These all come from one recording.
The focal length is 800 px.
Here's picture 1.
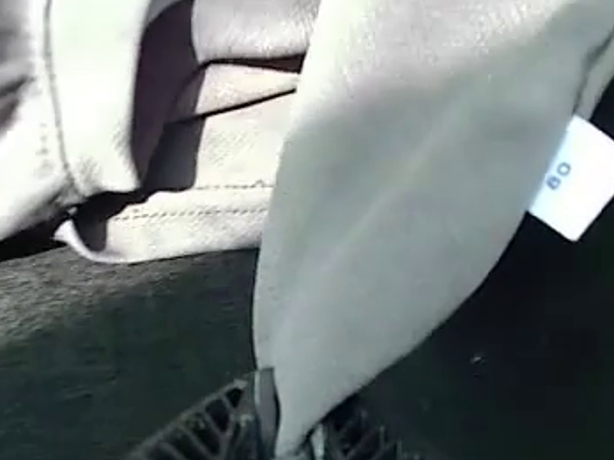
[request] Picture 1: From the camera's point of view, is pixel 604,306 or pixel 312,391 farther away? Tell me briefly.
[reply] Probably pixel 604,306.
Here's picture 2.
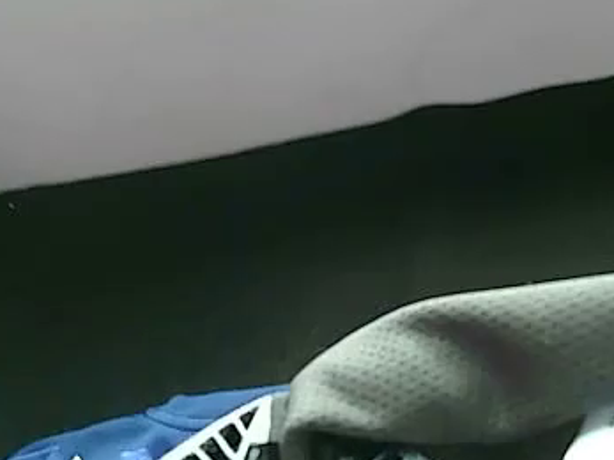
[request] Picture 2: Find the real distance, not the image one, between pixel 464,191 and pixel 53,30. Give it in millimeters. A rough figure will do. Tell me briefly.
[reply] Approximately 293mm.
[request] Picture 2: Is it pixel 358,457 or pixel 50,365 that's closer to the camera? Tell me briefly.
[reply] Pixel 358,457 sits closer.
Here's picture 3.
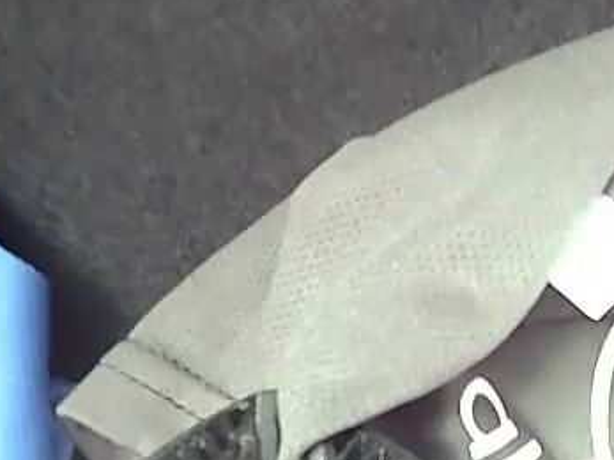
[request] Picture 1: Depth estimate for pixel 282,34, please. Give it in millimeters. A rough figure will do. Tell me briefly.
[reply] It's roughly 203mm from the lens.
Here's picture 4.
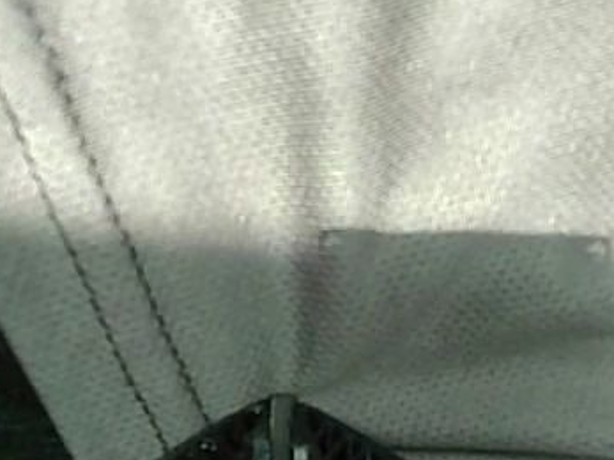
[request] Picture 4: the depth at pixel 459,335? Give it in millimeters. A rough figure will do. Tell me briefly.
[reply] 126mm or so.
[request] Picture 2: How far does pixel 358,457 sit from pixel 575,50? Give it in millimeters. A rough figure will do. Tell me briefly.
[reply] Looks like 473mm.
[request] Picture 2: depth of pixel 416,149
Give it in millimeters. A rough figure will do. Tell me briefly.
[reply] Approximately 584mm.
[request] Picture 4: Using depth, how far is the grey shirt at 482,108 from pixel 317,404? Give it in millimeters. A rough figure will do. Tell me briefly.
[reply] It comes to 53mm.
